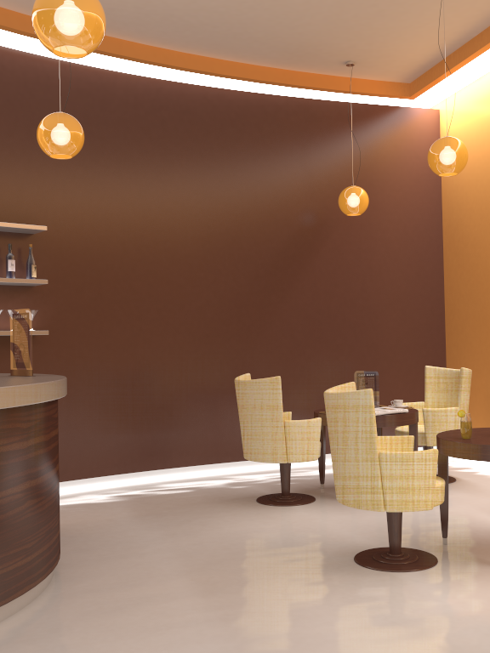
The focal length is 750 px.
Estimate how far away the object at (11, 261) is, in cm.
618.0
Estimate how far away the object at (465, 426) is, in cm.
447.5
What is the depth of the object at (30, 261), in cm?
629.8
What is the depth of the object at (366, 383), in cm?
641.6
